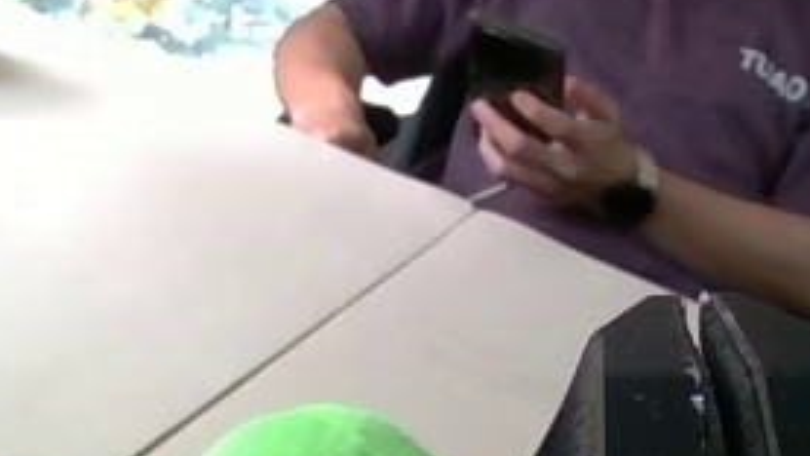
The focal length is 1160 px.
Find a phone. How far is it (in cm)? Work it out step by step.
Position in the image: (507, 57)
Endpoints: (470, 52), (564, 99)
Size in pixels = √((564 − 470)² + (99 − 52)²) = 105 px
Actual size ≈ 8.3 cm
Distance = focal length × actual size / size in pixels = 1160 × 8.3 / 105 = 91.7 cm
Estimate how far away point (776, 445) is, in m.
0.069
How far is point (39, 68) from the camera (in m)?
0.653
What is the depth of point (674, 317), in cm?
9.3
